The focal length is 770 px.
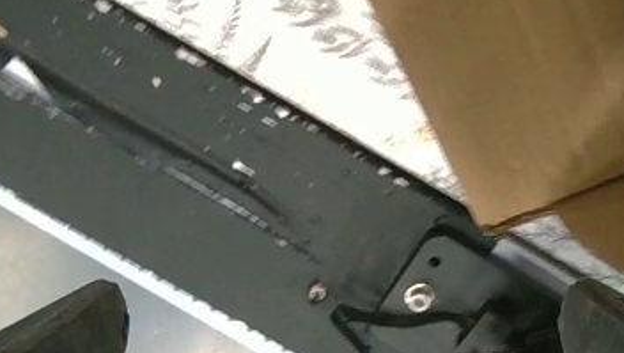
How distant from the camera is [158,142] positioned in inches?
15.50

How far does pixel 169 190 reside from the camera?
39.9cm

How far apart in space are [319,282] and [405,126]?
3.72 inches

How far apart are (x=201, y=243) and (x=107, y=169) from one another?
2.43 inches

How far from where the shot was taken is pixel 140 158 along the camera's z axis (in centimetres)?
39.6

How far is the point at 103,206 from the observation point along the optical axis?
0.409 m

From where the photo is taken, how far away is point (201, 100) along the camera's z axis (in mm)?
381

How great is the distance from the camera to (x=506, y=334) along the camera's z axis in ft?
1.266

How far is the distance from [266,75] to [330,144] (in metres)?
0.045

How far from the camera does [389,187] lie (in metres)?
0.378

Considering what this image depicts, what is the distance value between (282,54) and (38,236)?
0.172 meters

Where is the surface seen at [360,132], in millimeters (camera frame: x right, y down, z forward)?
(24, -21, 372)

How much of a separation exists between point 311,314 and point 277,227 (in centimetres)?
5.1

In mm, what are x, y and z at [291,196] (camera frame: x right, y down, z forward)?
(-10, 10, 389)

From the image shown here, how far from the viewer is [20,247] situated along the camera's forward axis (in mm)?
428

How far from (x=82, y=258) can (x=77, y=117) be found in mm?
79

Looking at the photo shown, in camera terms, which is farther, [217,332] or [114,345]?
[217,332]

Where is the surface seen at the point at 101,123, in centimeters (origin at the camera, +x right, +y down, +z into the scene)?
(-10.6, -2.7, 39.5)

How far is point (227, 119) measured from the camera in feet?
1.254
